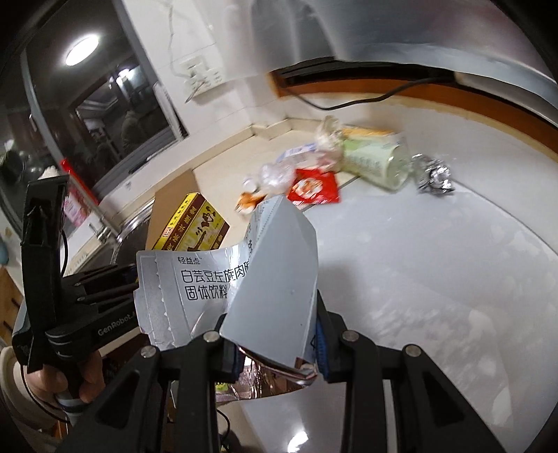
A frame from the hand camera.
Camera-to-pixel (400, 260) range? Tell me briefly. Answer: From where the picture was taken, pixel (400, 260) is about 0.20 metres away.
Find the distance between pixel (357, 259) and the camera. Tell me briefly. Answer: The depth of pixel (357, 259) is 0.22 metres.
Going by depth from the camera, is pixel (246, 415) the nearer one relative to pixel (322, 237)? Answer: yes
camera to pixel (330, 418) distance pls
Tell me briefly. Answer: Pixel (330, 418) appears at a camera distance of 0.12 metres.
